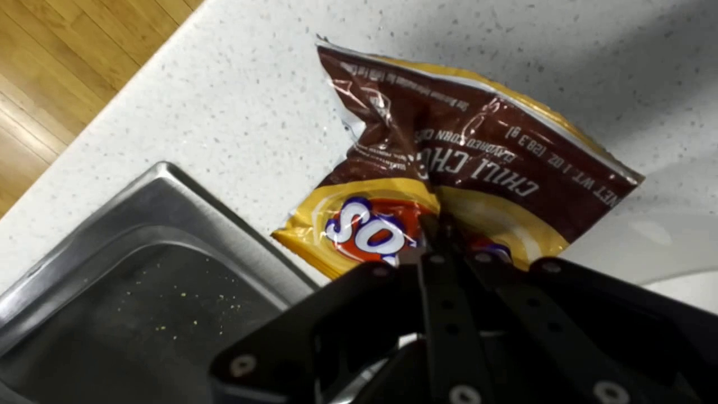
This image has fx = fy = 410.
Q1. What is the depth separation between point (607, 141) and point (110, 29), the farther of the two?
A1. 34.3 in

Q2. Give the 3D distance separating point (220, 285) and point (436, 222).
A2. 9.6 in

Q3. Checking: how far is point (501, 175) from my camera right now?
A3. 6.3 in

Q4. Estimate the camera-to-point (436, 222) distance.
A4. 6.2 in

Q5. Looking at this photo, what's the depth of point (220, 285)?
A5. 13.5 in

